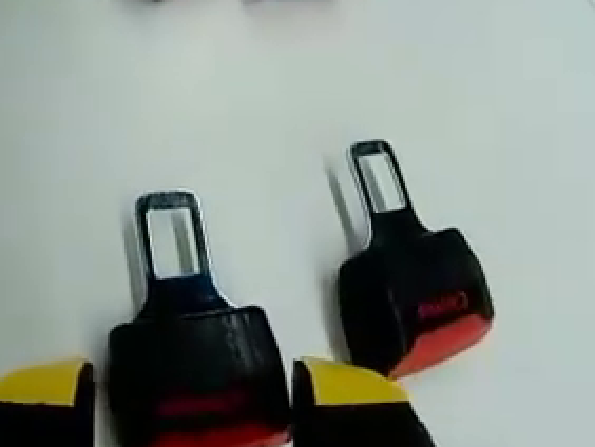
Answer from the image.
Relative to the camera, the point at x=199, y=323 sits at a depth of 124 mm.
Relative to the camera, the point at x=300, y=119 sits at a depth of 192 mm.
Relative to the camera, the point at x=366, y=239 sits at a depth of 181 mm.
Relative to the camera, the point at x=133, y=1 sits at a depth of 186 mm.
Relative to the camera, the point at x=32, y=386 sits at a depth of 82 mm.
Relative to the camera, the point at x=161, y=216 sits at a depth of 153 mm.
